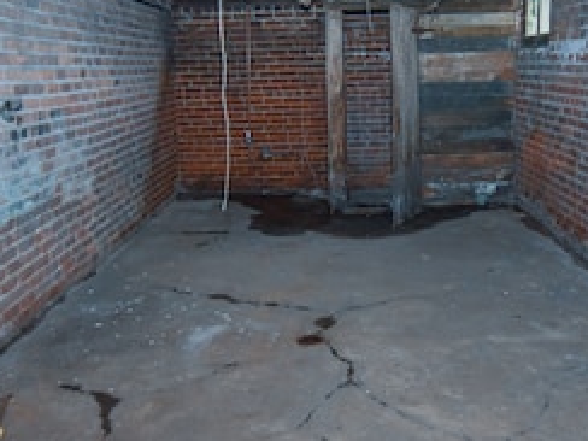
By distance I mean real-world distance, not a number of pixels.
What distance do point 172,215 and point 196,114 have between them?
1.49 metres

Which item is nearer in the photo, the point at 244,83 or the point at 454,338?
the point at 454,338

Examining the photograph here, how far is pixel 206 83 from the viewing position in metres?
7.35

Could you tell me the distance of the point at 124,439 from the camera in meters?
2.73

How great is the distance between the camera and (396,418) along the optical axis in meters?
2.81

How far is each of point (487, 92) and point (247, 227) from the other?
2.88m

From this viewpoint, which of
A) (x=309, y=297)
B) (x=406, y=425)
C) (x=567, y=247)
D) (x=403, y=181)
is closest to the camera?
(x=406, y=425)

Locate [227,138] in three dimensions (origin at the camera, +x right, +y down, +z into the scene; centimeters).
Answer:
(-79, -102, 723)

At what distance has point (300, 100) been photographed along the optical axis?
7.29 metres

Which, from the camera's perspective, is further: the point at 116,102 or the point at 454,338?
the point at 116,102

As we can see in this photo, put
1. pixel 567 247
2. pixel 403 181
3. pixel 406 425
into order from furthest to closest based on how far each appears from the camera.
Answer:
pixel 403 181, pixel 567 247, pixel 406 425

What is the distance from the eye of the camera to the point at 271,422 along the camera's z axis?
9.19 ft

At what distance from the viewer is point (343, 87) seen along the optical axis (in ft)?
22.3

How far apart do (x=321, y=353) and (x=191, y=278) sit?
1.59 meters

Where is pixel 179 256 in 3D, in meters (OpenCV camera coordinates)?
(-0.96, 0.27, 5.23)

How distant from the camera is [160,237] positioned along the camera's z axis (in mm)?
5852

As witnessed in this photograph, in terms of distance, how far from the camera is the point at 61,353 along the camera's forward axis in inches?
140

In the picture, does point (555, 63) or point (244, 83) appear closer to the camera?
point (555, 63)

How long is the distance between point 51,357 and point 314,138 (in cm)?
458

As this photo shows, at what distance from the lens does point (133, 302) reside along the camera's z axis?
4.26 metres

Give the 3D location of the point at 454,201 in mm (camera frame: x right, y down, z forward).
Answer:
(1741, -249, 6555)

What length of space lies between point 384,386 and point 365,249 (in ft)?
7.68

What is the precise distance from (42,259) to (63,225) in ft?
1.27
